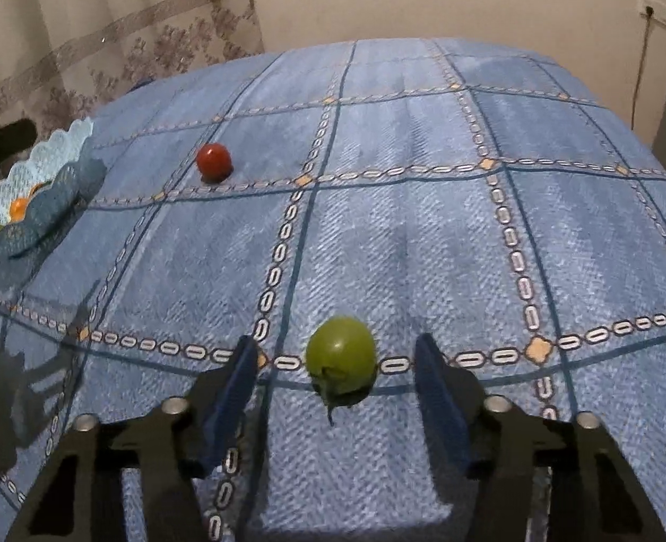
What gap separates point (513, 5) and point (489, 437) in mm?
1253

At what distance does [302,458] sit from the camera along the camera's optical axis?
0.11 metres

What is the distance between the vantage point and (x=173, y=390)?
139mm

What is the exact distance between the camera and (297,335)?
14.9cm

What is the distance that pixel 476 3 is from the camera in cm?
73.2

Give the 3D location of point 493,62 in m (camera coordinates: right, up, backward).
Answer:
(0.199, 0.255, -0.306)

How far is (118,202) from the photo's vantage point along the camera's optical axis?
0.25 meters

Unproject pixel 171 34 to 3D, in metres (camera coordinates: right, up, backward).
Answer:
(-0.420, 0.601, -0.597)

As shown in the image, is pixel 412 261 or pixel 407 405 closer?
pixel 407 405

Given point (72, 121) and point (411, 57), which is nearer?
point (411, 57)

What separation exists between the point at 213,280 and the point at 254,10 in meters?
1.21

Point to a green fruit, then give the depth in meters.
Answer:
(340,355), 0.116 meters

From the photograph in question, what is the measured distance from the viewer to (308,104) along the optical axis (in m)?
0.30

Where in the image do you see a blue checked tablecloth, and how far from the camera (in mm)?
[392, 236], 175 mm

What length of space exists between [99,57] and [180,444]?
0.82 metres

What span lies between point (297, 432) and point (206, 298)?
0.293 feet

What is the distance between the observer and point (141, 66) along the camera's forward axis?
0.57 m

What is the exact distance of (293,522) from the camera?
0.314ft

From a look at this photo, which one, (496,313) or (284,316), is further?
(284,316)
